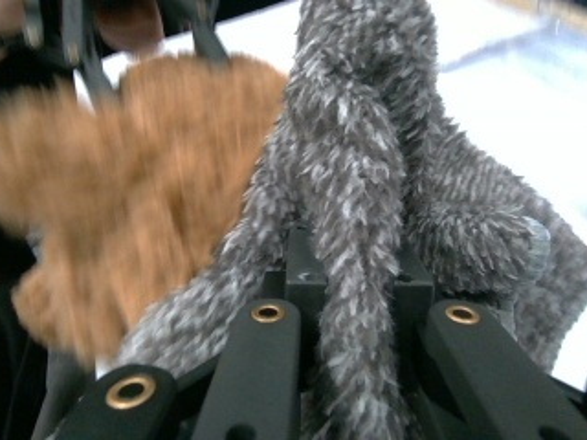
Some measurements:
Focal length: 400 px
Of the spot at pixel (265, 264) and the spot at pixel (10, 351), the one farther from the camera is the spot at pixel (10, 351).
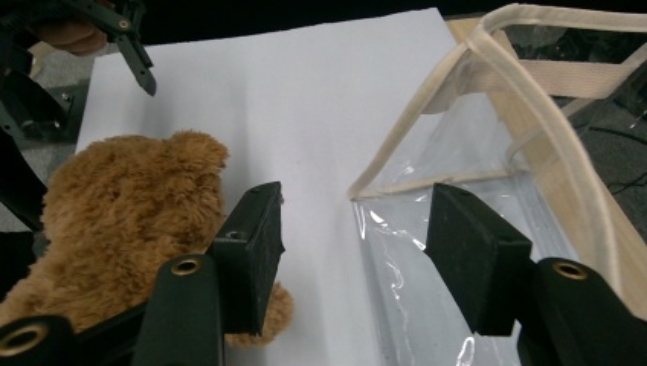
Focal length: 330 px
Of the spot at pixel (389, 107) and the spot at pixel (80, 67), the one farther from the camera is the spot at pixel (80, 67).
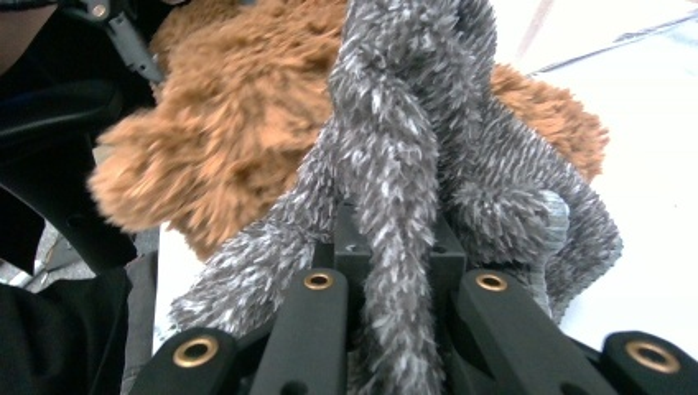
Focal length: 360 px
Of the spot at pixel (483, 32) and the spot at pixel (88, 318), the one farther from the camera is the spot at pixel (88, 318).
